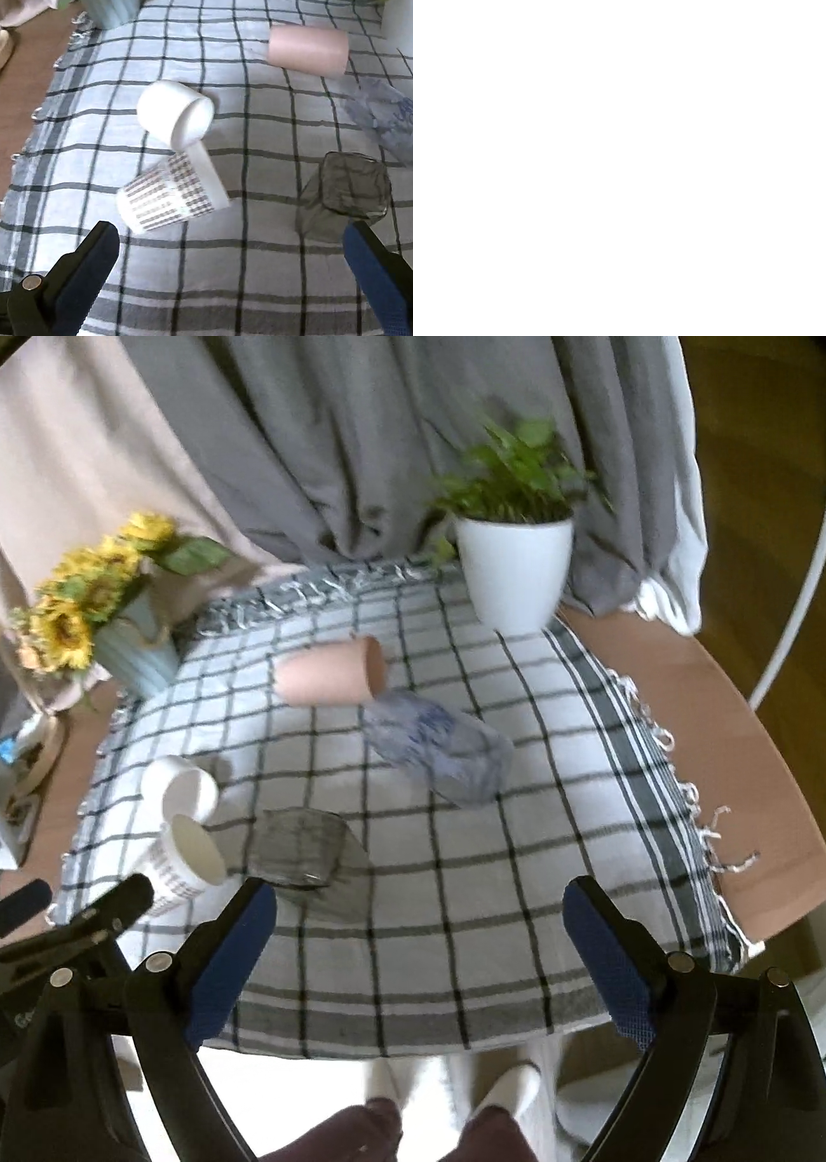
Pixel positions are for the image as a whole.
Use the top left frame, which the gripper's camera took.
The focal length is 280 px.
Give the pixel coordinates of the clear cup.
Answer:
[394, 121]

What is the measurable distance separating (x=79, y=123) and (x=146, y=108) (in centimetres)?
12.5

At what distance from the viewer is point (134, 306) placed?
0.820ft

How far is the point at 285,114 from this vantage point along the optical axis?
1.113 ft

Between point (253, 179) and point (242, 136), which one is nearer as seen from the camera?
point (253, 179)

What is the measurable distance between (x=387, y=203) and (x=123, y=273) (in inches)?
9.97

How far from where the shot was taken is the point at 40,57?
17.53 inches

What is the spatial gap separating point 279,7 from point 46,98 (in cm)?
43.9

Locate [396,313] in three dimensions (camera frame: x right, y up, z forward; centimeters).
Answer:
(5.5, -4.5, 6.2)

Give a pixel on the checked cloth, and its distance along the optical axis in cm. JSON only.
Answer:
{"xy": [234, 283], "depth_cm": 25.6}

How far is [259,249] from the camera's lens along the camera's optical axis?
0.269 meters

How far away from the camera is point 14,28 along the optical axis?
1.704 ft

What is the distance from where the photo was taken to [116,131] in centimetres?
34.4

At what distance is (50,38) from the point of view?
0.473m

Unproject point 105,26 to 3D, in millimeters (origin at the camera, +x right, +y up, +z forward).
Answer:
(-189, 253, 446)

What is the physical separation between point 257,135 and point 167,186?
5.45 inches

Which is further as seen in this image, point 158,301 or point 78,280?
point 158,301

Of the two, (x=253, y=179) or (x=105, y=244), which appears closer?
(x=105, y=244)

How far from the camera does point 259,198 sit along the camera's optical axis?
29.4 cm
